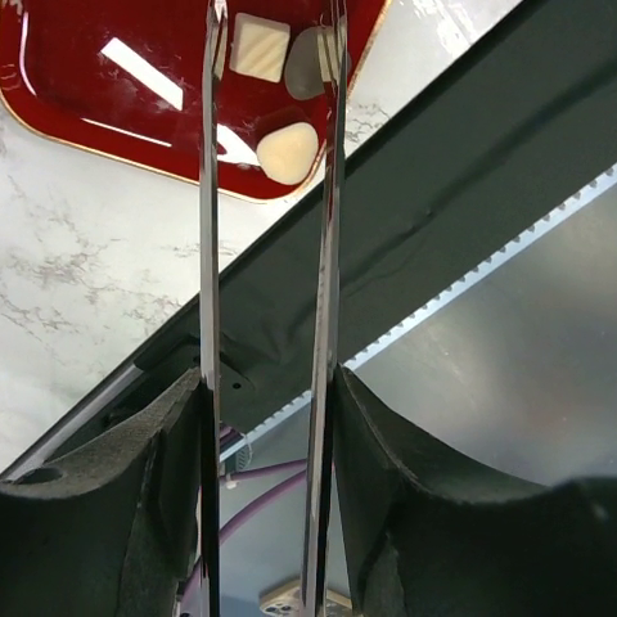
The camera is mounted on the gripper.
**Question:** Hey, can you tell me if the cream heart is narrower than 5 centimeters? Yes or no?
**Answer:** yes

**Question:** If the cream square were slid to the cream heart, which way would it move in the image, down or up?
**Answer:** down

